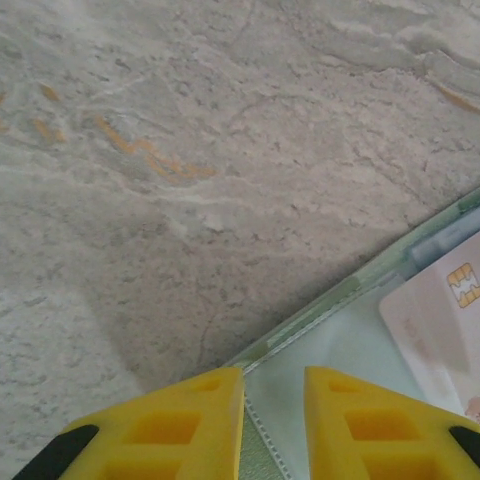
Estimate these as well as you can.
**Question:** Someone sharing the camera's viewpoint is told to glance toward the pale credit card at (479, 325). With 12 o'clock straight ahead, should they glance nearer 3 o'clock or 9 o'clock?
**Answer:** 3 o'clock

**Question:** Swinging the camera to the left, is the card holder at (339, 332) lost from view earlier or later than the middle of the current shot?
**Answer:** earlier

